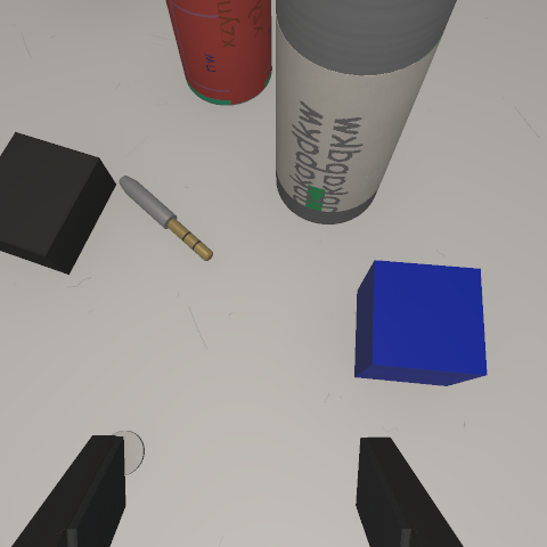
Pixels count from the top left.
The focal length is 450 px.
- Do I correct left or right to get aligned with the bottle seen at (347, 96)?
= right
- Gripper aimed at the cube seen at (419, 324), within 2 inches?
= Nope.
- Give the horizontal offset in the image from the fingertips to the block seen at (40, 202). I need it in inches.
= left 4
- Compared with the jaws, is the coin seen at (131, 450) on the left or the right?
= left
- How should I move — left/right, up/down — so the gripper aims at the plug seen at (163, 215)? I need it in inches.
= left 2, up 3
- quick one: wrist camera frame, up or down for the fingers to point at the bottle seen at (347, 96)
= up
